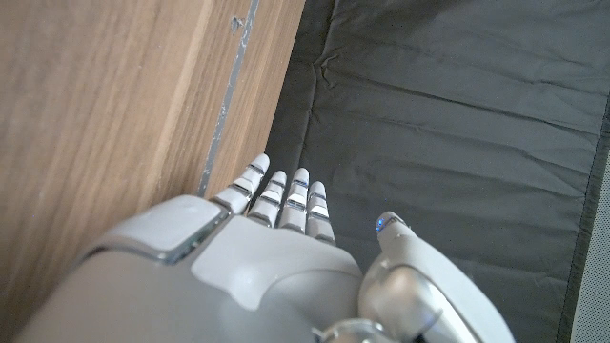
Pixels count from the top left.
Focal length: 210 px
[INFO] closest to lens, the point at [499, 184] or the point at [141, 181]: The point at [141, 181]
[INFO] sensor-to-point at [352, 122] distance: 547 mm
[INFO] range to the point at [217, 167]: 260 mm
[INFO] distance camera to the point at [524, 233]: 538 mm
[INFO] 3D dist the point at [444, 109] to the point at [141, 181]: 642 mm
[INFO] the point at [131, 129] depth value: 125 mm
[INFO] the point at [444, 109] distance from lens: 550 mm
